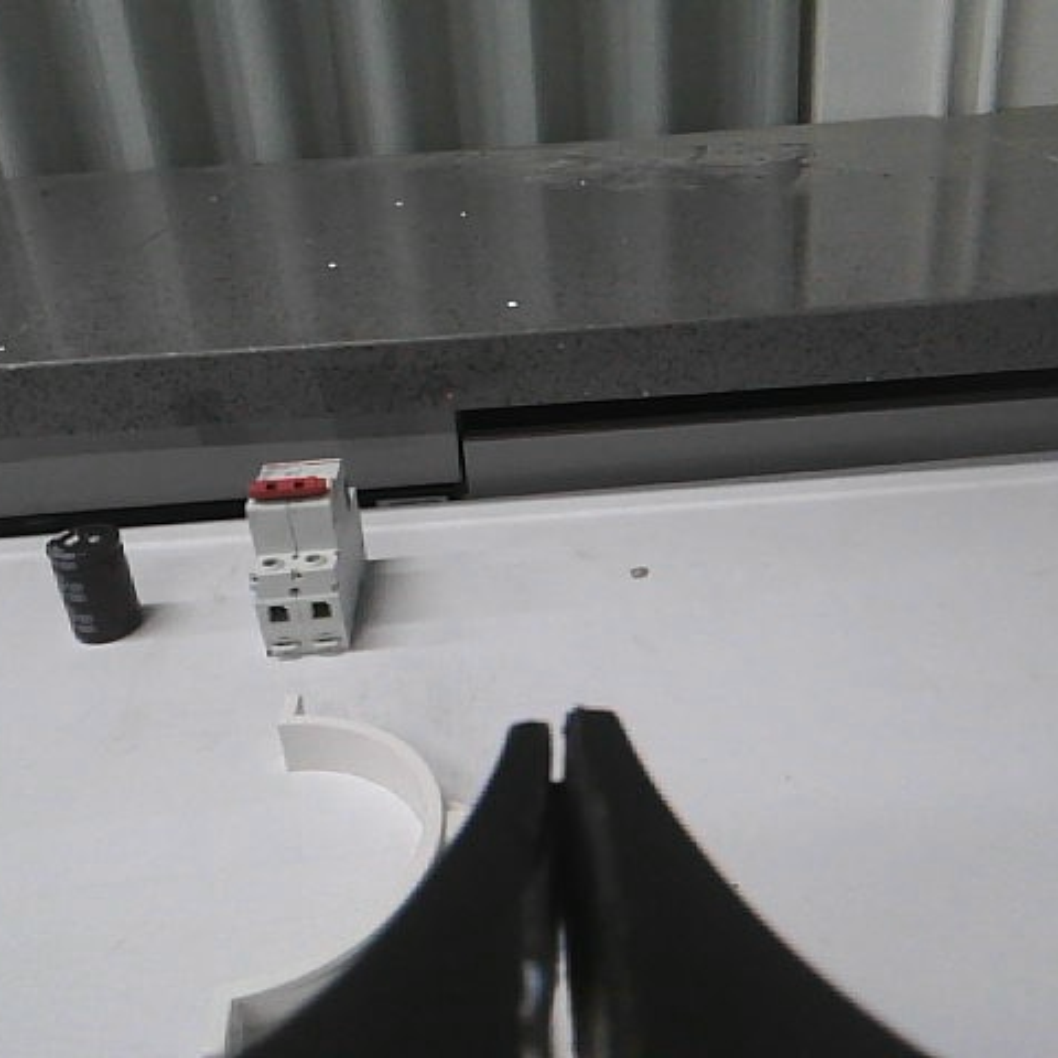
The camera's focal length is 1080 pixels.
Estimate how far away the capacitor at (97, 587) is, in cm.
48.0
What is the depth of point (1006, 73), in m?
1.073
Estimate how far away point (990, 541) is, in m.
0.522
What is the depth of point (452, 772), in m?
0.398
